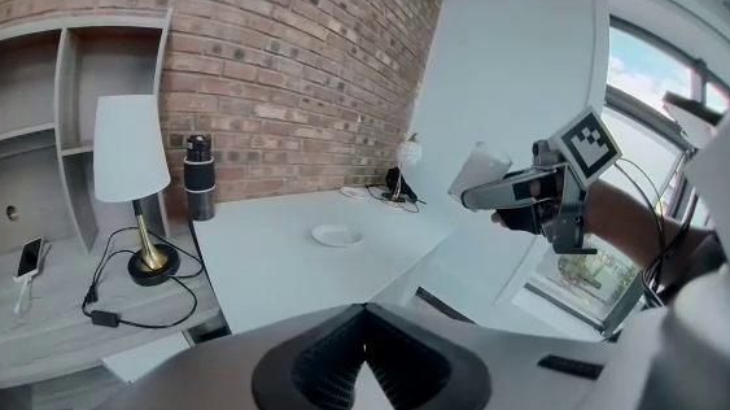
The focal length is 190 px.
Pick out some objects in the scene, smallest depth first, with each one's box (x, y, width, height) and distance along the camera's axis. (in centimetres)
black water bottle: [184, 135, 31, 86]; 44.1 cm
white plate: [311, 224, 52, 23]; 64.2 cm
white shade table lamp: [386, 134, 37, 71]; 92.5 cm

